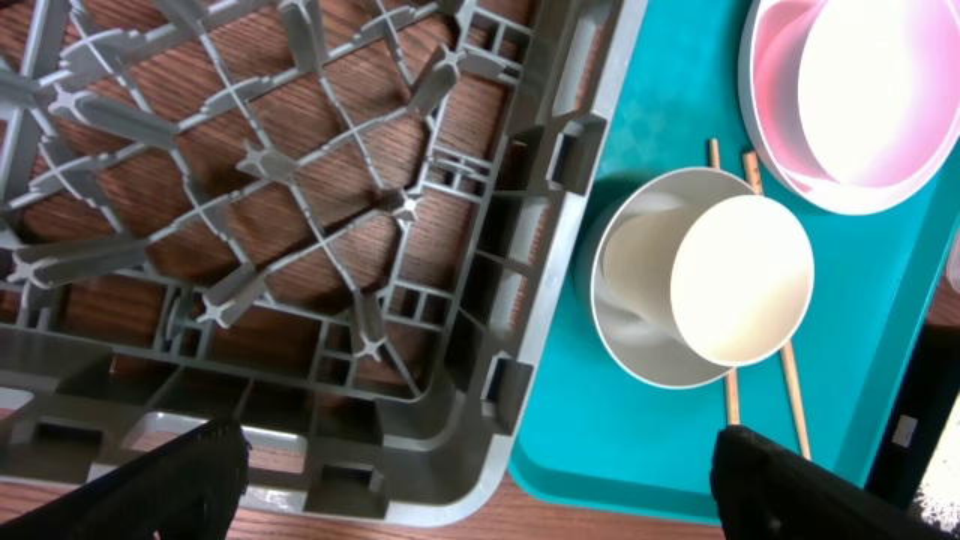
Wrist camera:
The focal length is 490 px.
Prompt: How far ahead along the tool axis is the white cup seen at (744, 278) from the TCP? Use metres.
Response: 0.123 m.

Prompt: Quick one: lateral offset from the jaws to the white cup seen at (744, 278)? Use metres.
Response: Right 0.118 m.

Prompt: Tell me how far the end effector's fingertips are from the pink bowl seen at (846, 198). Use metres.
Response: 0.343 m.

Prompt: How far must I push the gripper forward so the fingertips line up with the grey bowl seen at (623, 300)? Use metres.
Response: 0.153 m.

Prompt: What's the left-right separation from the fingertips to the grey bowl seen at (623, 300)? Use metres.
Response: Right 0.075 m.

